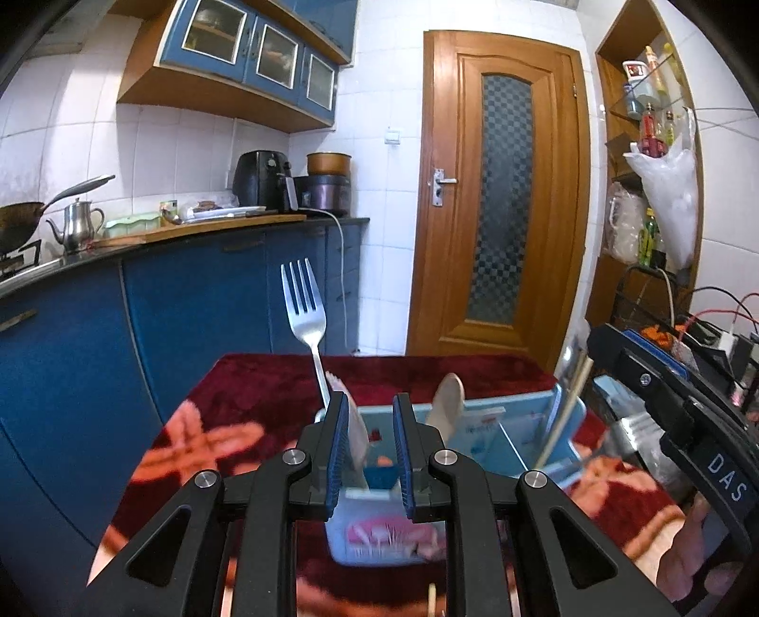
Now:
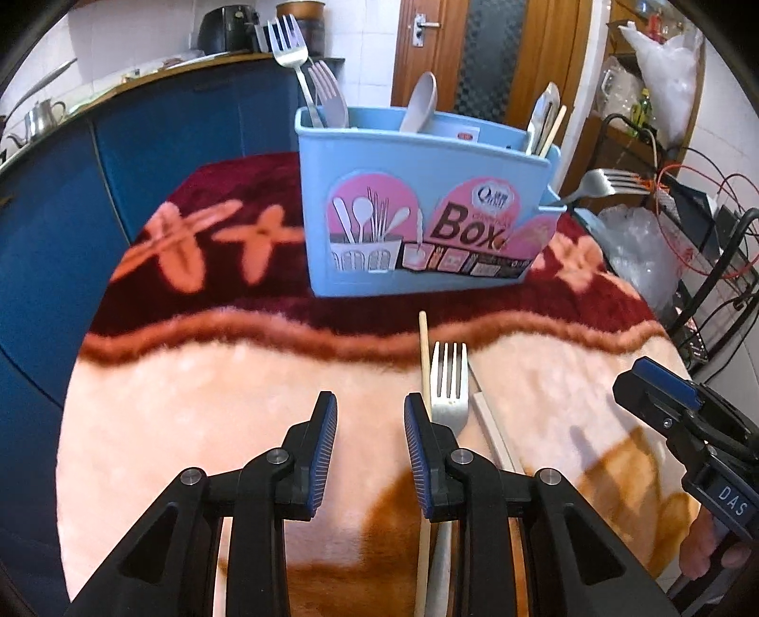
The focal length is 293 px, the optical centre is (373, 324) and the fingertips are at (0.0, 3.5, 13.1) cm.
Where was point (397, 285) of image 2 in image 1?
[411, 561]
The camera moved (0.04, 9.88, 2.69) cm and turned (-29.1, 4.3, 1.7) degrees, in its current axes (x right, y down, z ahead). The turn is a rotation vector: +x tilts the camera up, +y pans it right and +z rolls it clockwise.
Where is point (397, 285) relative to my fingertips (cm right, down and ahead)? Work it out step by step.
Match in image 1: (411, 561)
Lens distortion: too large to triangulate
Depth ~ 20.1 cm
Right of the camera = (x - centre x) * depth / focal length = (397 - 373) * 20.1 / 293 = 1.6 cm
Down from the camera = (y - centre y) * depth / focal length = (285 - 324) * 20.1 / 293 = -2.7 cm
From the fingertips = (right, down, depth) - fingertips = (1.6, -2.7, 20.1) - (0.0, 3.5, 13.1) = (1.6, -6.2, 7.0) cm
Between the fingers? no
